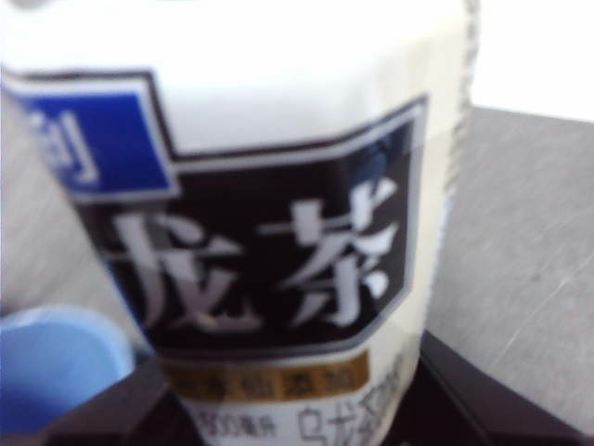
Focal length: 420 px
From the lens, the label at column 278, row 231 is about 6cm away.
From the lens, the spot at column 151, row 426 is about 7cm away.
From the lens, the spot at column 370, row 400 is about 8cm away.
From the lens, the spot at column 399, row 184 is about 6cm away.
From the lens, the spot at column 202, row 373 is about 7cm away.
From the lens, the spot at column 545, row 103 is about 52cm away.
